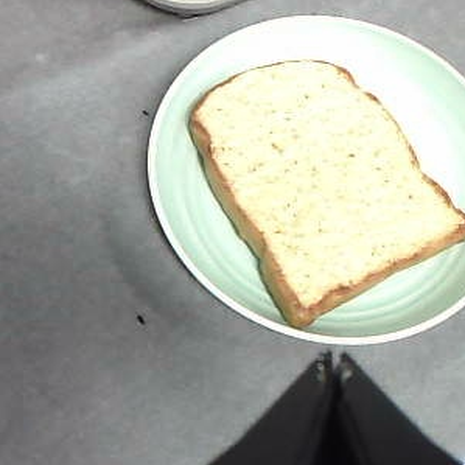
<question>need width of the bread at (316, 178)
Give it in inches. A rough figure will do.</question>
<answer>Approximately 4 in.</answer>
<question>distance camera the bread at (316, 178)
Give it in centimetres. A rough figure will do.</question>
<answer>Approximately 38 cm.</answer>
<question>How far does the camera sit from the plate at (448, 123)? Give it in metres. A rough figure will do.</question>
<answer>Approximately 0.42 m.</answer>
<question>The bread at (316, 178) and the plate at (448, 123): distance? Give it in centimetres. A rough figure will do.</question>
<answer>Approximately 9 cm.</answer>
